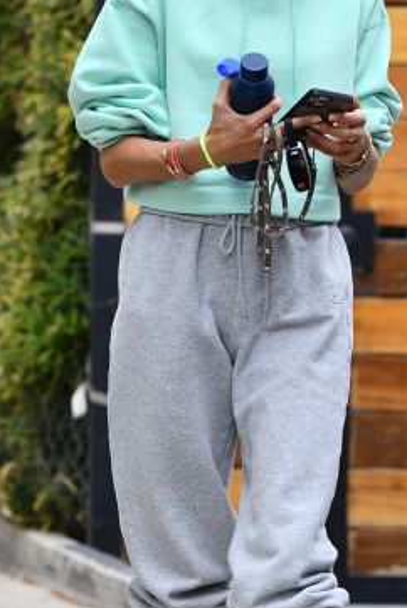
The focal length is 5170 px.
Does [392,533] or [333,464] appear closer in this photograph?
[333,464]

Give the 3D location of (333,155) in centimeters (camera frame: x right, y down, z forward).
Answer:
(22, -25, 860)

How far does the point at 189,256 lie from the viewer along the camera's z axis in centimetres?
877

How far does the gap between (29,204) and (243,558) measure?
891cm

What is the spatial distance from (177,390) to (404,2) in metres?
6.19

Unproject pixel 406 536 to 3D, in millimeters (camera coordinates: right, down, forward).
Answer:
(591, 679, 15054)

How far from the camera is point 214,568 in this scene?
29.1 feet

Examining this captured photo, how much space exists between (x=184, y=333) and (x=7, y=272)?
9.23 m

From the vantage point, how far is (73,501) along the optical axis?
17.9 metres

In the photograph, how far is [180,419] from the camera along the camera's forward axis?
8752mm

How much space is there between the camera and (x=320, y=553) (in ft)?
28.6

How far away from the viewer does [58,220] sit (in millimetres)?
17583

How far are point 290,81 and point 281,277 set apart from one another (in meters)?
0.34

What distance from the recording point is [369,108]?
9.06 m

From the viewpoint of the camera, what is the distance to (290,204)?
28.5ft

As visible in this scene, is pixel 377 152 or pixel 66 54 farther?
pixel 66 54

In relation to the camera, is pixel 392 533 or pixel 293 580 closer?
pixel 293 580

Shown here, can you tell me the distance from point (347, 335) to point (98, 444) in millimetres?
7433

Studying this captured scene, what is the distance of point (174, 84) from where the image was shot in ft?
29.1

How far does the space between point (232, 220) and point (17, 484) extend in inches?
372

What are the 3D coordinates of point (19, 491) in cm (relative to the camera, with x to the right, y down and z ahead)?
(-65, 66, 1820)
